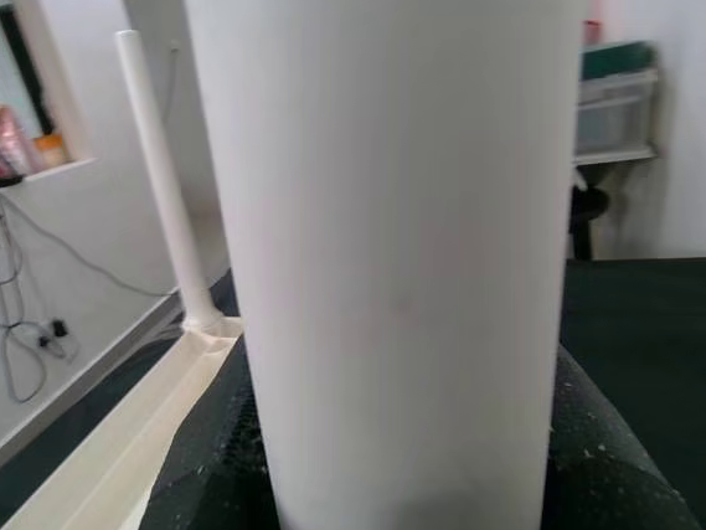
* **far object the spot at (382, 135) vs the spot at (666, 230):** spot at (666, 230)
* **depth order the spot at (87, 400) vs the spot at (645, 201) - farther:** spot at (645, 201)
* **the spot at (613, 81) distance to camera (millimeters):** 886
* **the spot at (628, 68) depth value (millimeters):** 889
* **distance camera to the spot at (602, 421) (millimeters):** 68
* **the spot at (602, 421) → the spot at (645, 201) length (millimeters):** 1069
